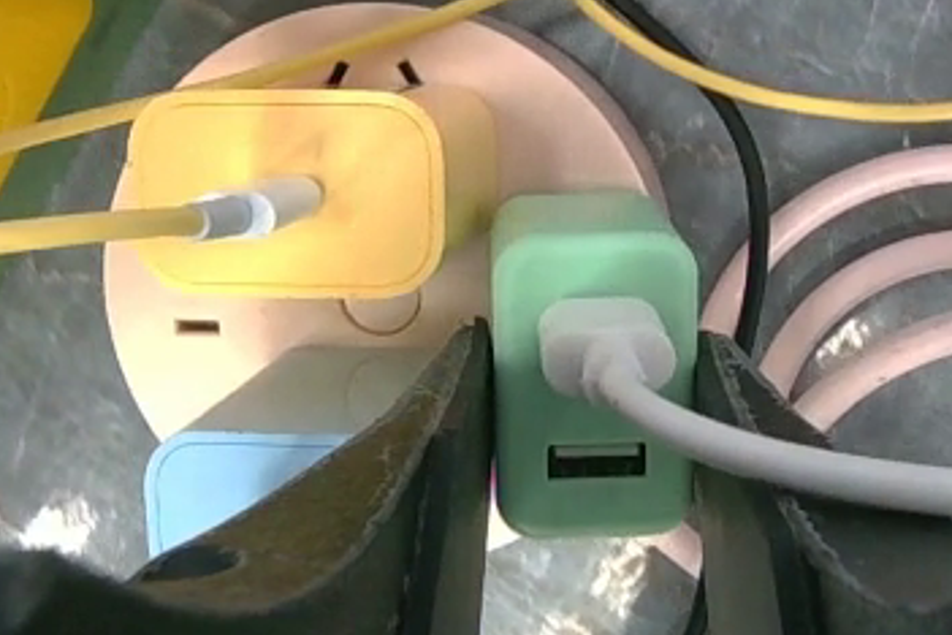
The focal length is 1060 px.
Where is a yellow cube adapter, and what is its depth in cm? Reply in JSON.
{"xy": [402, 164], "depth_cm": 13.7}
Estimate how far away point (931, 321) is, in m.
0.20
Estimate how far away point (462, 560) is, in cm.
10.7
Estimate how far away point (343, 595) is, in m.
0.06
